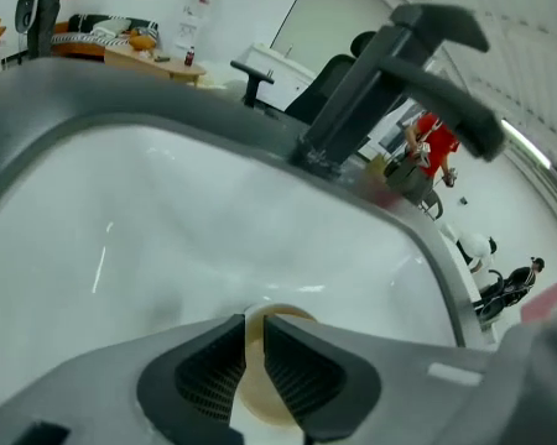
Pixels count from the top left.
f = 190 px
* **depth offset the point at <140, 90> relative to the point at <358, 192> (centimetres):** -9.5
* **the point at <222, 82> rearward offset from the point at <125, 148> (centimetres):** 154.1
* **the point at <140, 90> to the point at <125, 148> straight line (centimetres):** 6.8
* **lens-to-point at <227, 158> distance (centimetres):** 14.3
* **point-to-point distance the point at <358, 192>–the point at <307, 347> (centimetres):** 19.1
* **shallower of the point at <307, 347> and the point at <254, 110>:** point at <307, 347>
